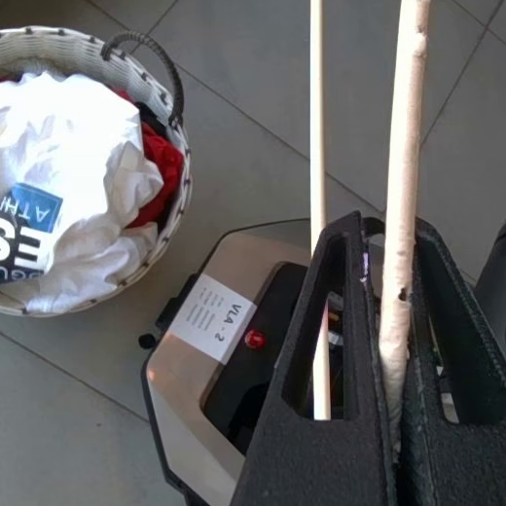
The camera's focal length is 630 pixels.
<question>Which side of the frame should the arm head for if it wants to avoid the laundry basket at 92,57: right or left?</question>
<answer>right</answer>
<question>If the centre marker had to be moved to sit on the laundry basket at 92,57, should the marker go left or right?</question>
<answer>left</answer>
